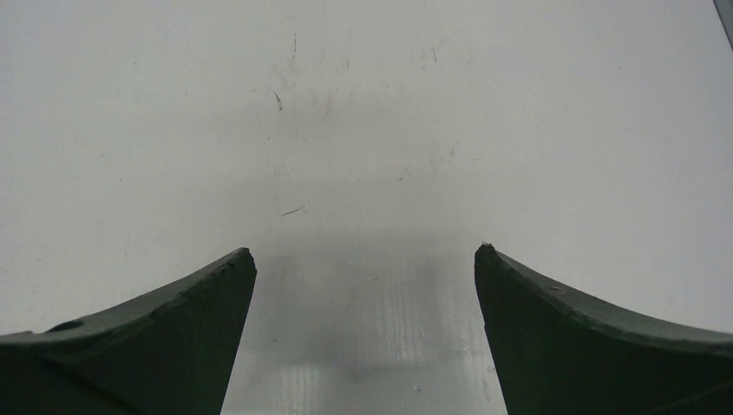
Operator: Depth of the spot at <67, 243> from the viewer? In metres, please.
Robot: 0.193 m, roughly.
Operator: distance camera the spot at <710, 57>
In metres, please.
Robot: Maybe 0.231 m.
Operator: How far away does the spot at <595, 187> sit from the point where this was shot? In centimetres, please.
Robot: I'd estimate 20.8 cm.
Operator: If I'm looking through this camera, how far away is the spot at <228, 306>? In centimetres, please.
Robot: 12.0 cm.
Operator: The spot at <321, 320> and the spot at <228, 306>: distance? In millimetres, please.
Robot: That's roughly 73 mm.
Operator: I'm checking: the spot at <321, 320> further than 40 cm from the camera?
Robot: No.
